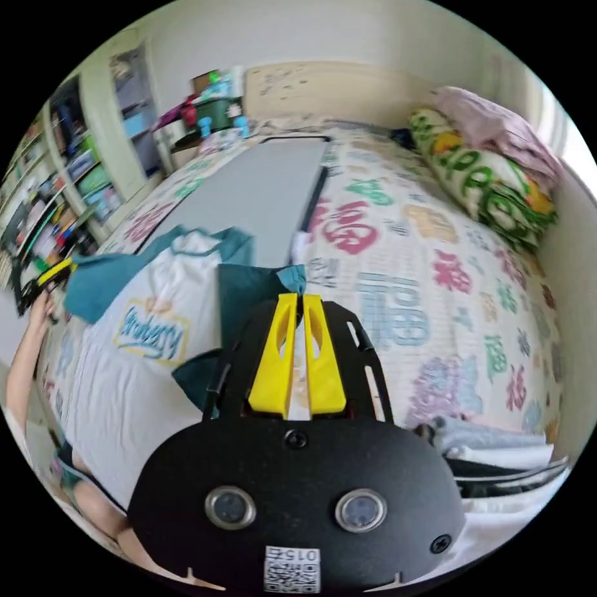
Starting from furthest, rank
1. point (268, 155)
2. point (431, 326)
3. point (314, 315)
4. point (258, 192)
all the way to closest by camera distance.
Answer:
point (268, 155)
point (258, 192)
point (431, 326)
point (314, 315)

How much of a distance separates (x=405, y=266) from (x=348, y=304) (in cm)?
16.3

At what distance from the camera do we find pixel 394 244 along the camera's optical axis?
0.366m

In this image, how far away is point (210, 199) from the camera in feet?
1.569

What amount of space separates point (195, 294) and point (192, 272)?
2.15 inches

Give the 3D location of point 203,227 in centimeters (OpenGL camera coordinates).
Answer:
(-24.0, 18.0, -40.3)

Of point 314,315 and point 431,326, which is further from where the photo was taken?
point 431,326

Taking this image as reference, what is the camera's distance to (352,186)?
48.4 centimetres

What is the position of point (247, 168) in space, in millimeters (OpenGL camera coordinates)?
(-195, 494, -575)

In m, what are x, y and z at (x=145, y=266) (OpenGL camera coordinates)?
(-0.383, 0.080, -0.354)

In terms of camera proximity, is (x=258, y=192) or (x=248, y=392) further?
(x=258, y=192)

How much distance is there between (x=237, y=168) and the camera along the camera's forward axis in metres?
0.591

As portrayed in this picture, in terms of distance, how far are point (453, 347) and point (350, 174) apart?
0.600 m

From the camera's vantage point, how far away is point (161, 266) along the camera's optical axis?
34.3 cm

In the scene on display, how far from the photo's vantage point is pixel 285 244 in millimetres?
351

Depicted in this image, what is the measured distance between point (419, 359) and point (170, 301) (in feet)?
1.495

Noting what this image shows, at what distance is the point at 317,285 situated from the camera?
1.031 feet

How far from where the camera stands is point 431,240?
37.8cm

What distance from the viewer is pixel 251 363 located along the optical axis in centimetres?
7.3

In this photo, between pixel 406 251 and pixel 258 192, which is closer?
pixel 406 251

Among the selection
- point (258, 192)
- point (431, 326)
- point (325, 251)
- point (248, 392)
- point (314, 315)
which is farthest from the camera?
point (258, 192)

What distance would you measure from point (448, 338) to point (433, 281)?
0.124 metres

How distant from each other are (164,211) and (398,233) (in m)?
0.747
